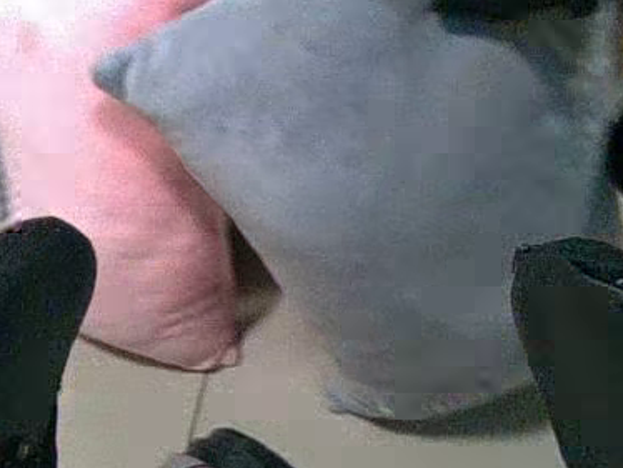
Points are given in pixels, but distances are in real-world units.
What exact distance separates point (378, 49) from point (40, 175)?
30.0cm

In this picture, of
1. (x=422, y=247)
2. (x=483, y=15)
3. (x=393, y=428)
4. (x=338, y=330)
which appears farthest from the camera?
(x=393, y=428)

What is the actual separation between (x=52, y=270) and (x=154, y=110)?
0.31 metres

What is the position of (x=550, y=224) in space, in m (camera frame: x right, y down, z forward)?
(0.140, -0.006, 0.415)

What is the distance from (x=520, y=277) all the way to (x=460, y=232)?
308 mm

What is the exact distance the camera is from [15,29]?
1.549ft

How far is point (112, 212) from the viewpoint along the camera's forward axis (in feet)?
1.65

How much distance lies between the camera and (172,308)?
56.6cm

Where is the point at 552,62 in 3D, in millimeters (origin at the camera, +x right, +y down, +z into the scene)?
(128, -92, 372)

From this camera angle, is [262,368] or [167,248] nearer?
[167,248]

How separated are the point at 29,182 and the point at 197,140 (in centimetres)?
22.2

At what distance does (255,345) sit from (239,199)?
11.13 inches

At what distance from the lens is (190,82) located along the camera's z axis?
368mm

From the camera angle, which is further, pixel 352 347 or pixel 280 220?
pixel 352 347

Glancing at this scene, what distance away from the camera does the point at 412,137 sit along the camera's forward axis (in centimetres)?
37.8

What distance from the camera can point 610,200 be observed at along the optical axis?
1.417 ft

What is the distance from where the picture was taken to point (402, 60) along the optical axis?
14.27 inches

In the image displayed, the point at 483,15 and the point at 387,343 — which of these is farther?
the point at 387,343

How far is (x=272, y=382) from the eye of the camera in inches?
24.95

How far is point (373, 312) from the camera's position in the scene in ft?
1.48

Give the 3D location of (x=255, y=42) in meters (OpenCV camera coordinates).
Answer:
(-0.030, -0.103, 0.359)

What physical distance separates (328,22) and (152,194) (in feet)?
0.67

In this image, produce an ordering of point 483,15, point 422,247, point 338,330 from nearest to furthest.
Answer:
point 483,15
point 422,247
point 338,330
